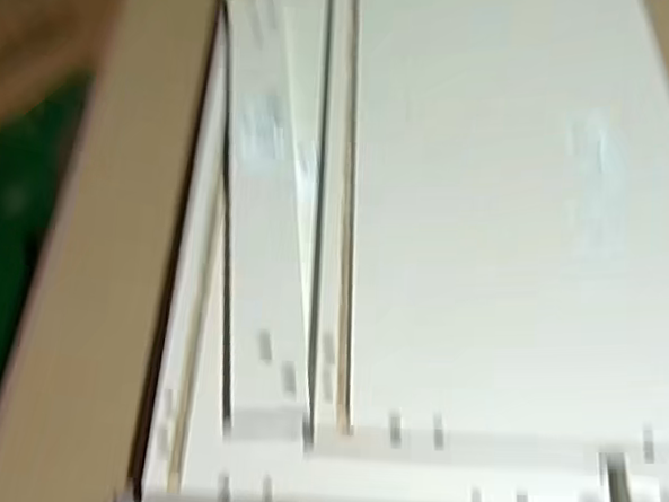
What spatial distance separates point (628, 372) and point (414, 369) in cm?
15.7

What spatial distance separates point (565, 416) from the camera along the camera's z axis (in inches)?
22.77

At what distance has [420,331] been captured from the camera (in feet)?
2.013

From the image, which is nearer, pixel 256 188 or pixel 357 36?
pixel 256 188

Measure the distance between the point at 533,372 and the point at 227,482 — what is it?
0.821 ft

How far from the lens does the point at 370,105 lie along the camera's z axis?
74.9 cm

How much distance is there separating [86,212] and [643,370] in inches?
20.37

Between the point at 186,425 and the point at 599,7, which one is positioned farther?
the point at 599,7

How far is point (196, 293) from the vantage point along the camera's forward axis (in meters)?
0.623

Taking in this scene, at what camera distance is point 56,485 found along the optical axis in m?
0.587

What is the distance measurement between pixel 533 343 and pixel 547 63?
31.1 cm

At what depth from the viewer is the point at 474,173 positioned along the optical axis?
0.694 m

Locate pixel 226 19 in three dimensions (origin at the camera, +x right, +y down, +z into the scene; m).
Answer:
(-0.118, -0.249, 0.817)

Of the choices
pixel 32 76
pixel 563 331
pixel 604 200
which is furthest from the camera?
pixel 32 76

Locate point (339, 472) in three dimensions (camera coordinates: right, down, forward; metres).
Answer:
(0.003, 0.163, 0.548)

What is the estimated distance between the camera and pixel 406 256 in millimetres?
648

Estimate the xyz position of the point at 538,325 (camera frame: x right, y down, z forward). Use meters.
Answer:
(0.161, 0.060, 0.612)

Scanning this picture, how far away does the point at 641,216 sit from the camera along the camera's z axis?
66.4 centimetres

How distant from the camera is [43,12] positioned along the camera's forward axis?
2048 mm

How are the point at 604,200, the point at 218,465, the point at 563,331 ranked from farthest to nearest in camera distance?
1. the point at 604,200
2. the point at 563,331
3. the point at 218,465

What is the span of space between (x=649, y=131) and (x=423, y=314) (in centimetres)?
28.7

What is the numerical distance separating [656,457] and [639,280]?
143 mm
